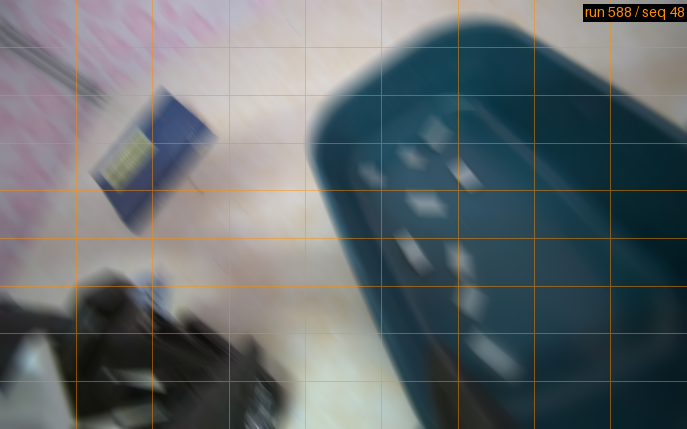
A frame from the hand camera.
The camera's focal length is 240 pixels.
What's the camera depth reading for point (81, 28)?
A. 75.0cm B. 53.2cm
B.

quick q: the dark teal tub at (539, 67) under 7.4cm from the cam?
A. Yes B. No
B.

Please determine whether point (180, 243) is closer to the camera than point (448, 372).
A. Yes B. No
B.

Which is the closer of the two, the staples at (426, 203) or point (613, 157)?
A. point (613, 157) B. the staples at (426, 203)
A.

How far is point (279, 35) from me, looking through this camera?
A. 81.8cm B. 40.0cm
B.

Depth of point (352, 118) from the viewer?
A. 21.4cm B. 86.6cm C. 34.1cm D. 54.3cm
A.

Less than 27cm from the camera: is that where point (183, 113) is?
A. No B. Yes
A.

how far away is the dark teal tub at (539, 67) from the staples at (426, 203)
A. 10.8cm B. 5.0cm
A.

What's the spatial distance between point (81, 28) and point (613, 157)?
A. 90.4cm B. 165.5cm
A.

